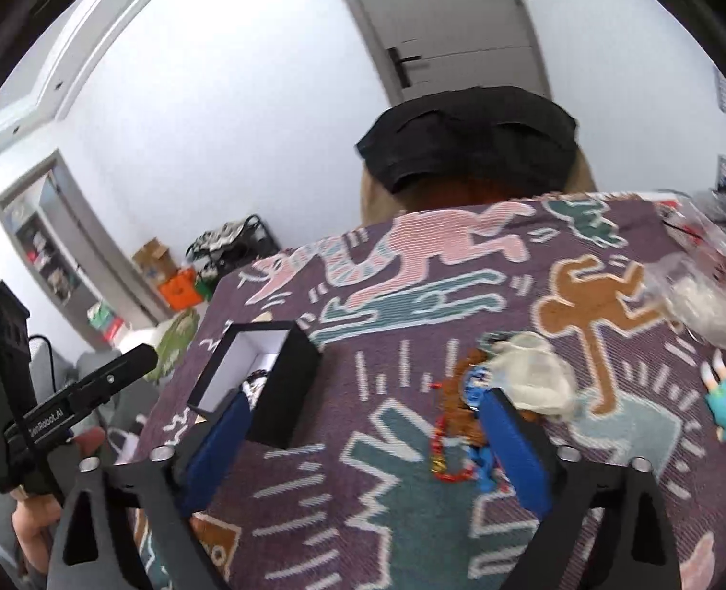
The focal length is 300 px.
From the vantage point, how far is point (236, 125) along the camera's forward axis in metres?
1.434

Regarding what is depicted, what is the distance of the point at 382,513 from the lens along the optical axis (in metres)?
0.176

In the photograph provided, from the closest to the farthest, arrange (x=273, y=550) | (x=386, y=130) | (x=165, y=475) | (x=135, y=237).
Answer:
(x=165, y=475) < (x=273, y=550) < (x=386, y=130) < (x=135, y=237)

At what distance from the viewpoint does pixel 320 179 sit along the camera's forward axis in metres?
1.664

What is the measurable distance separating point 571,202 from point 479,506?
40.4 centimetres

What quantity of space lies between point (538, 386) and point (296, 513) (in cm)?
21.6

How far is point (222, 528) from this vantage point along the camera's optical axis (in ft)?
0.633

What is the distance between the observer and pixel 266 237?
1.922m

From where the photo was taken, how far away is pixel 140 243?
6.857ft

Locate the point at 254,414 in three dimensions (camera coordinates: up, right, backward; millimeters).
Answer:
(-98, -90, -219)

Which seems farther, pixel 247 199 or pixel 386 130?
pixel 247 199

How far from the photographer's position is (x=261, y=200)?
5.854ft

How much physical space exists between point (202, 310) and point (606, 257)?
8.441ft

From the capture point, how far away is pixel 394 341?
301 millimetres

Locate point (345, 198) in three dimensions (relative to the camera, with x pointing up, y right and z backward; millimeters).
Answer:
(592, -107, -1743)

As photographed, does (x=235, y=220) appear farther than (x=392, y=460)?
Yes

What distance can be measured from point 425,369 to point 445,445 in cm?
7.8
